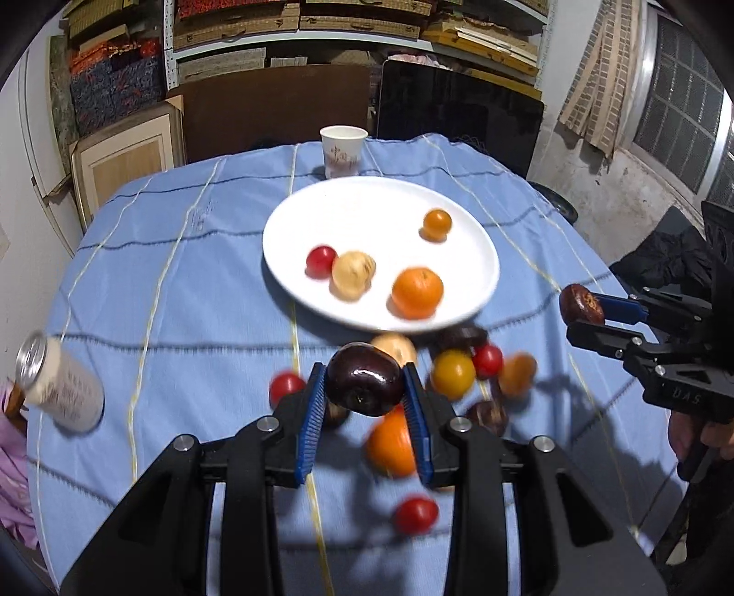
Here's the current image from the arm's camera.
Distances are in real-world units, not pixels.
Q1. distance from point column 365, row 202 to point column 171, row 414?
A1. 34.0 cm.

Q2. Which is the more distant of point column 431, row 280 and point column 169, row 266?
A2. Point column 169, row 266.

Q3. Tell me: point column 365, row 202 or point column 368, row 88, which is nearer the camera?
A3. Point column 365, row 202.

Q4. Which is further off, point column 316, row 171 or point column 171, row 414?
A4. Point column 316, row 171.

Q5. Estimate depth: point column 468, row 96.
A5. 102.7 cm.

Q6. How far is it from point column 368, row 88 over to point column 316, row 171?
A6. 90.8 cm.

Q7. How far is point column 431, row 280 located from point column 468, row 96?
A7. 133.4 cm.

